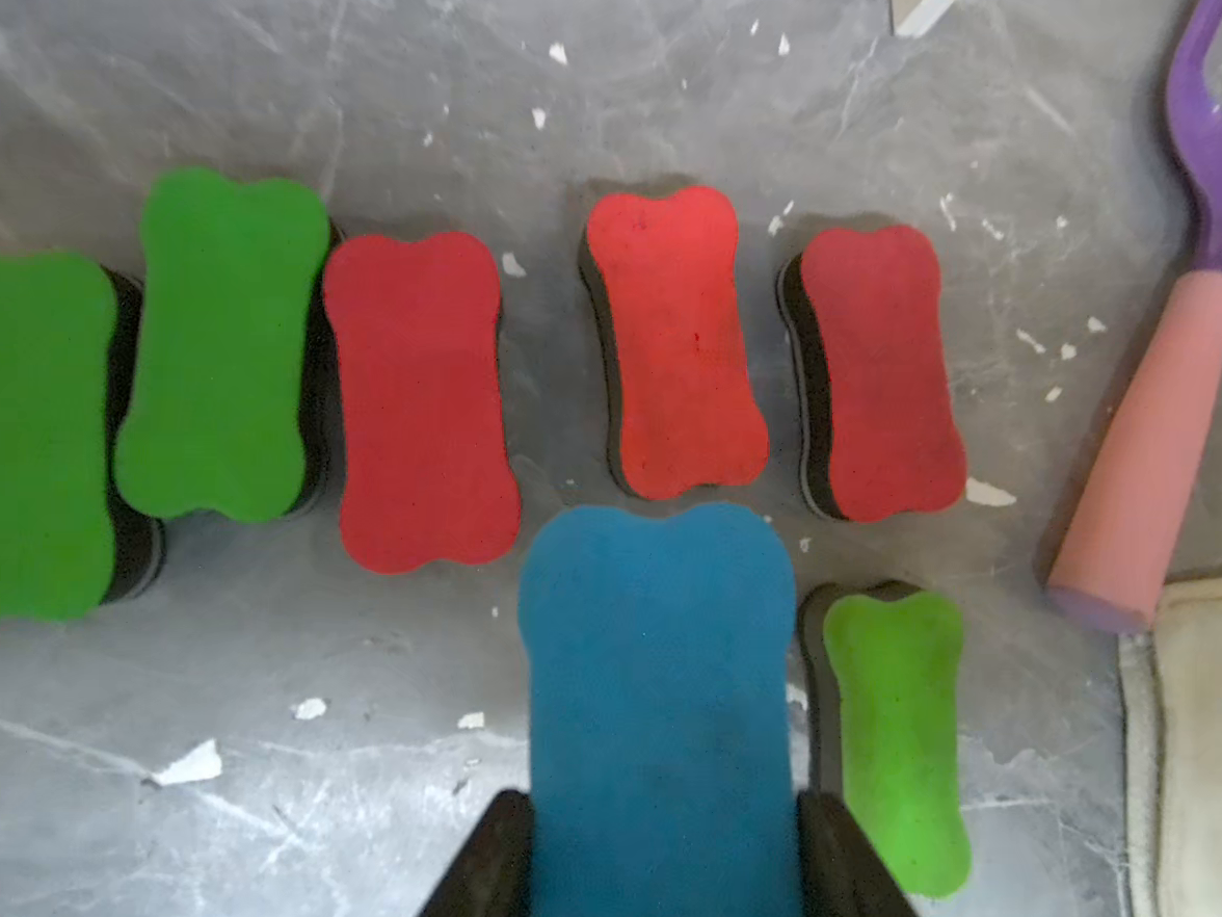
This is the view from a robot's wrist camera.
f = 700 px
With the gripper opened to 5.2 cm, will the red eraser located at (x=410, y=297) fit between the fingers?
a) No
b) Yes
b

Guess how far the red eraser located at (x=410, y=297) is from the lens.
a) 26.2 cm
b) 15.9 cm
b

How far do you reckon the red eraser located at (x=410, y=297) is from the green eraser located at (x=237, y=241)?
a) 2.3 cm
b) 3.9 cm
b

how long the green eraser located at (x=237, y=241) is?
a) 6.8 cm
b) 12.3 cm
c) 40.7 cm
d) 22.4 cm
a

